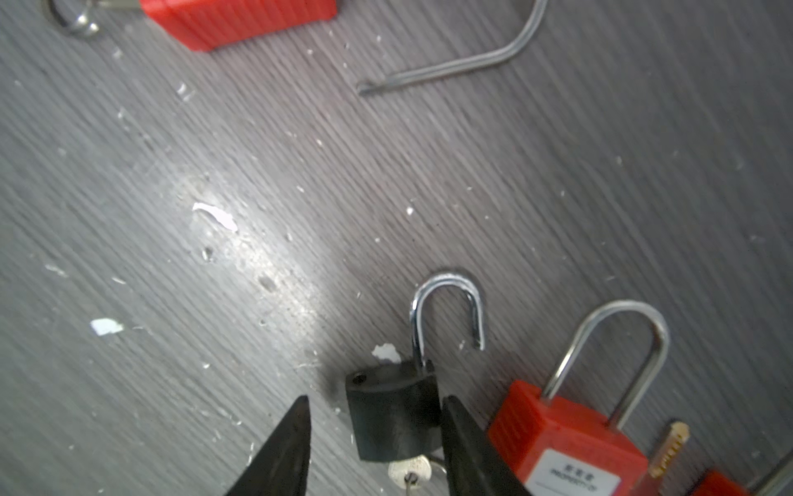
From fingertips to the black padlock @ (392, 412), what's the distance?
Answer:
~6 millimeters
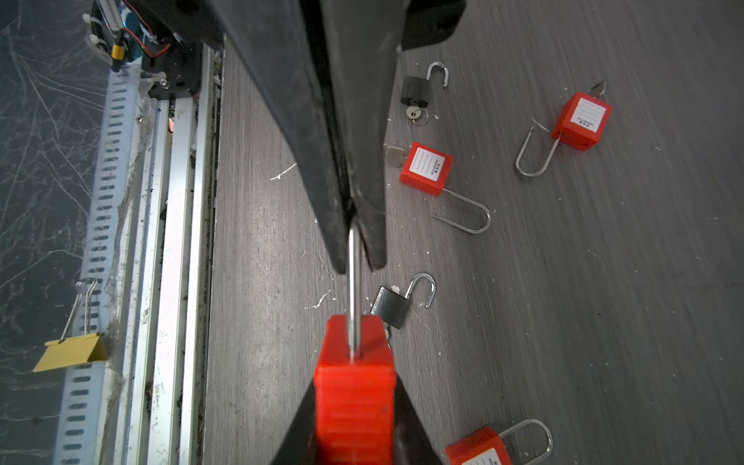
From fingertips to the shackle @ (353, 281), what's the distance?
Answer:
~44 millimeters
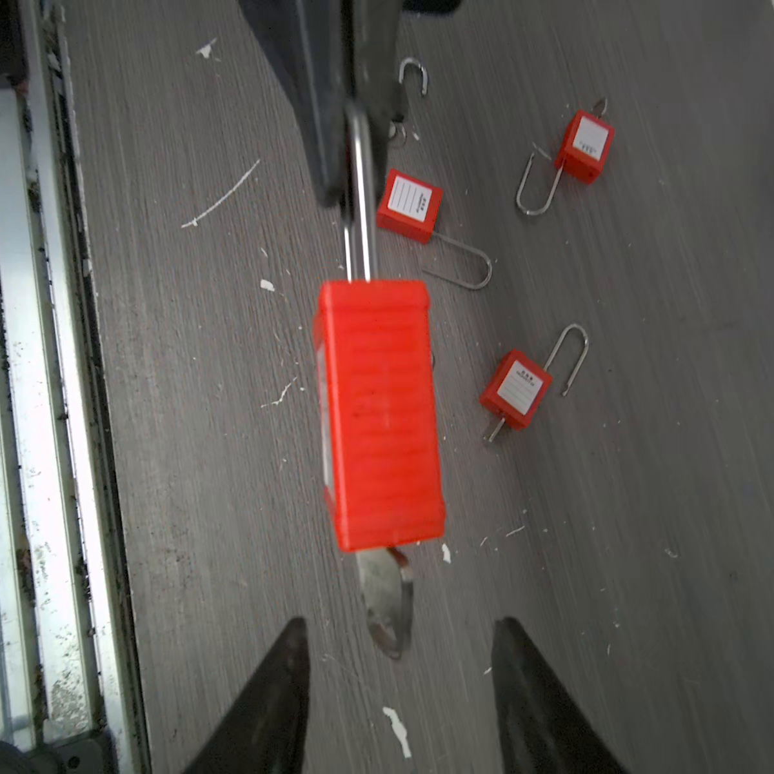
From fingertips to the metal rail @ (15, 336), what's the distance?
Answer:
~336 millimeters
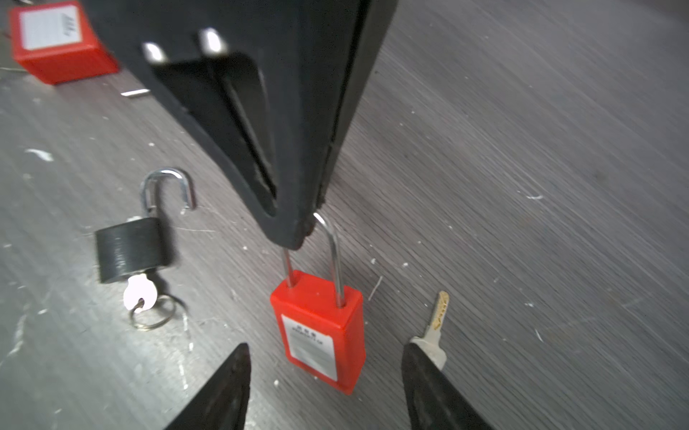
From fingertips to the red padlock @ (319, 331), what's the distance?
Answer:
~8 millimeters
